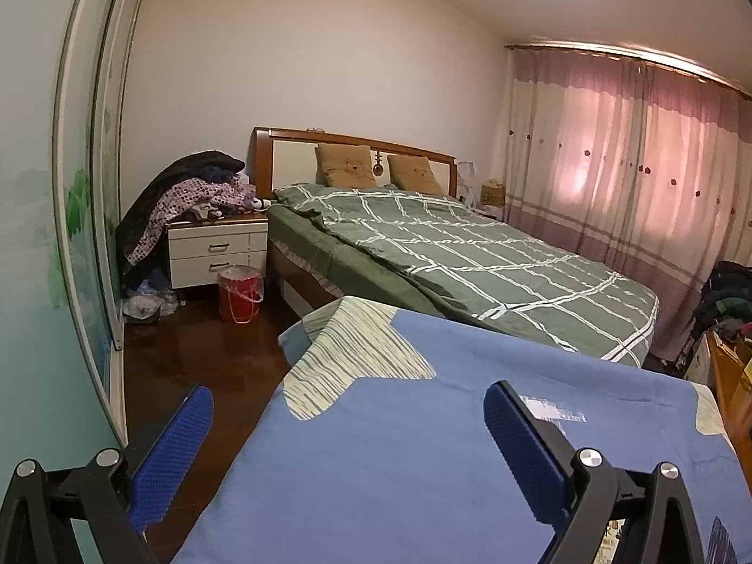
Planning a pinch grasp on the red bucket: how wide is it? 0.25 m
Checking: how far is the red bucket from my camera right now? 1.80 m
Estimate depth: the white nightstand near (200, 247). 1.79 m
